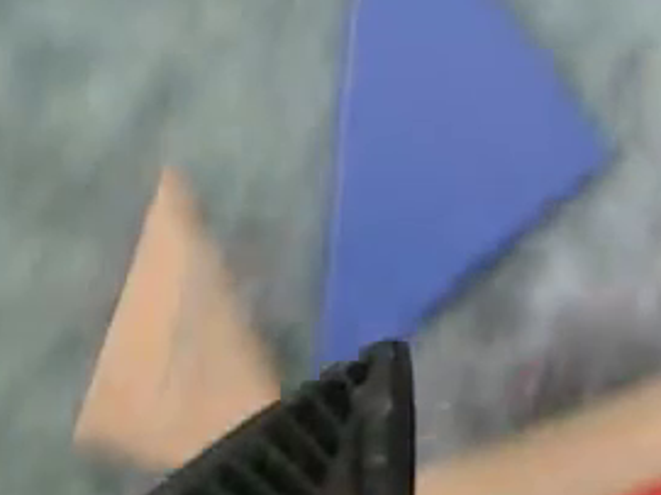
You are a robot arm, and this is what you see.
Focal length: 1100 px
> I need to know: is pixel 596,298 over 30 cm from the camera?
No.
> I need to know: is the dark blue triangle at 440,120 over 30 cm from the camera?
No.
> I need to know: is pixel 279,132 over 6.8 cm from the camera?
Yes.
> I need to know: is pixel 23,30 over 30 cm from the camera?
No.
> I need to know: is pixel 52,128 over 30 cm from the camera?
No.
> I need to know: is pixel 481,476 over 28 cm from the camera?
No.
